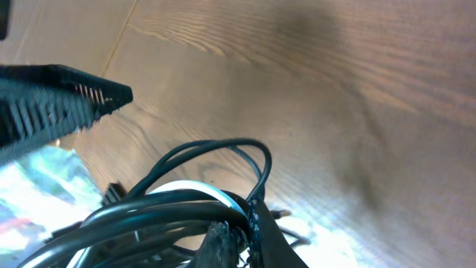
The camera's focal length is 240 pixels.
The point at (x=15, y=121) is 11.6 inches above the table.
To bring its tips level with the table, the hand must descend 9.9 inches.
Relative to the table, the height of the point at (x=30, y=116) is 11.4 inches.
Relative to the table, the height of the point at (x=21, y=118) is 11.5 inches.
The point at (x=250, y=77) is 0.0 inches above the table.
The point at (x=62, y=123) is 10.6 inches above the table.
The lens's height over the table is 13.1 inches.
